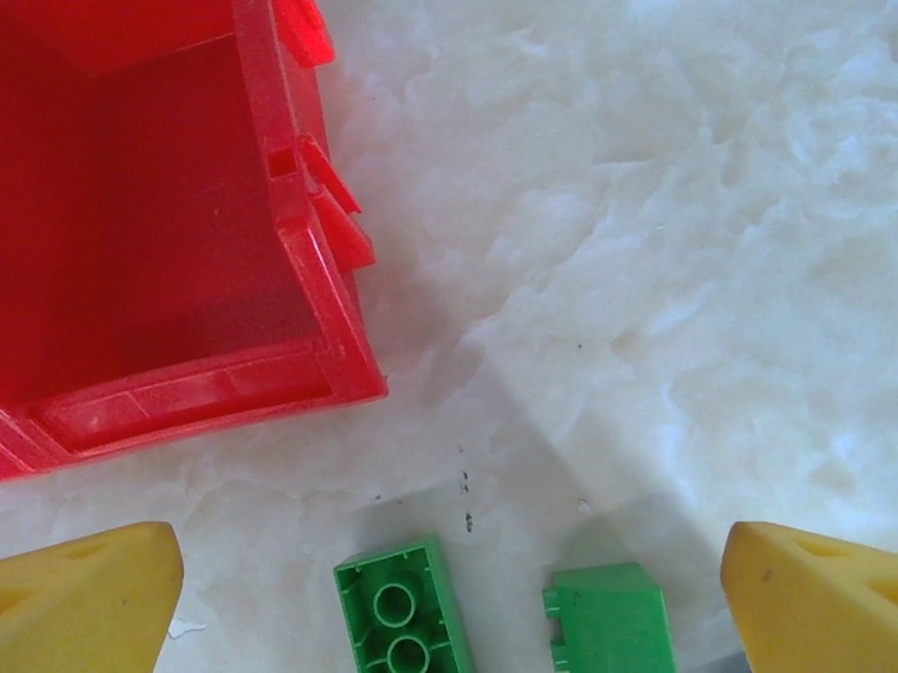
Starting at the green brick at (397, 596) in the picture, would you move down or up to reach the red tray at (183, 244)?
Answer:
up
If the green brick at (397, 596) is moved to line up with the still gripper, must that move be to the right?
Answer:
yes
In this view, are the fingertips located to the right of the red tray at (183, 244)?
Answer:
yes
would the gripper's fingertips end up beyond the green brick at (397, 596) after going 4cm forward?
Answer:
no
Suppose the gripper extends 25cm forward. Do the fingertips end up beyond the point level with the red tray at (183, 244)?
Answer:
yes
